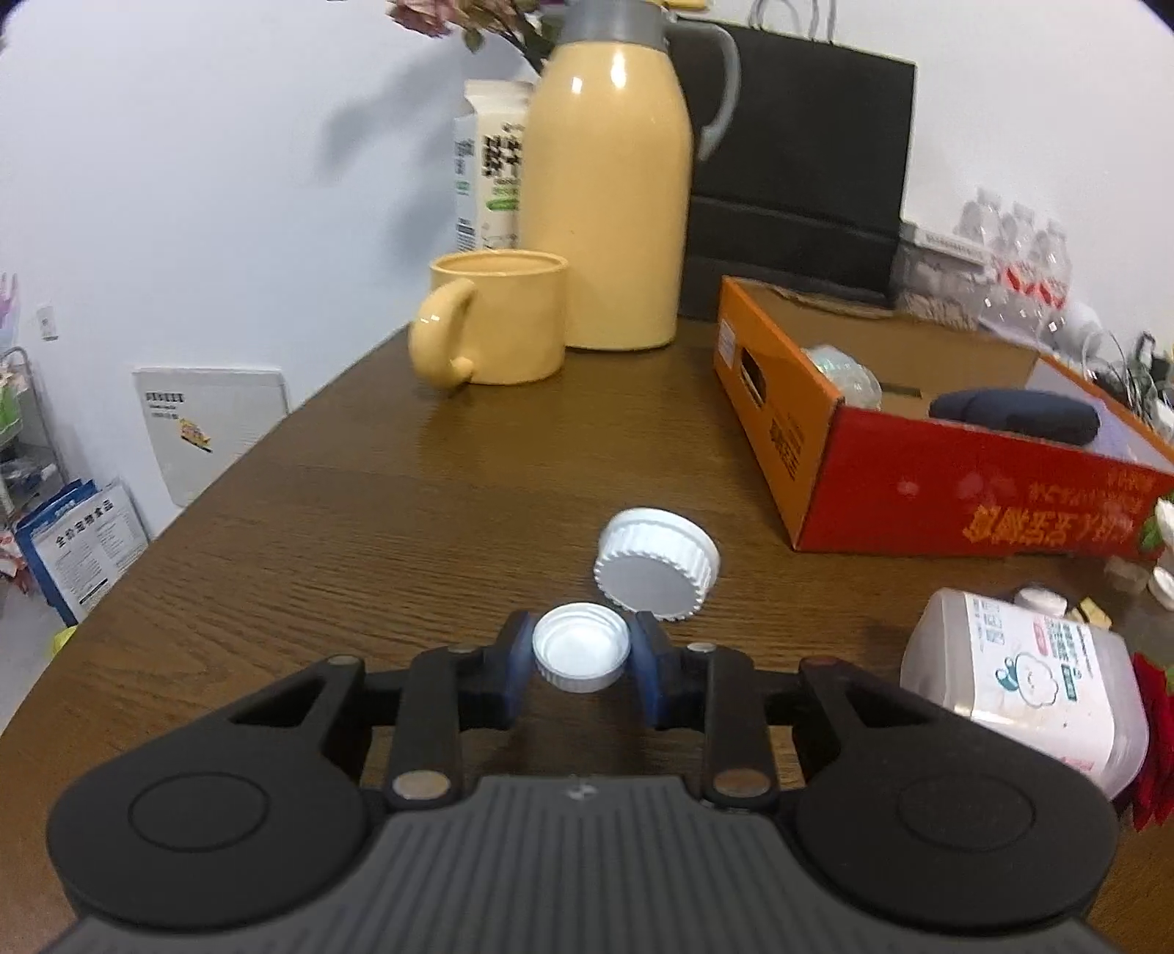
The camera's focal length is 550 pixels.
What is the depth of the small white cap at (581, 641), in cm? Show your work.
Real span ≈ 2.4 cm
Edge pixels: (581, 602), (581, 693)
Span in the image = 693 − 602 = 91 px
Distance from the camera = focal length × real span / span in the image = 550 × 2.4 / 91 = 14.5 cm
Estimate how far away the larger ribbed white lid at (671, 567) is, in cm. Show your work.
Real span ≈ 4.0 cm
Edge pixels: (597, 546), (715, 580)
Span in the image = √((715 − 597)² + (580 − 546)²) = 123 px
Distance from the camera = focal length × real span / span in the image = 550 × 4.0 / 123 = 17.9 cm
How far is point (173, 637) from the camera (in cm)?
16.0
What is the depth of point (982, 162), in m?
0.464
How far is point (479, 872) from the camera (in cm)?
4.5
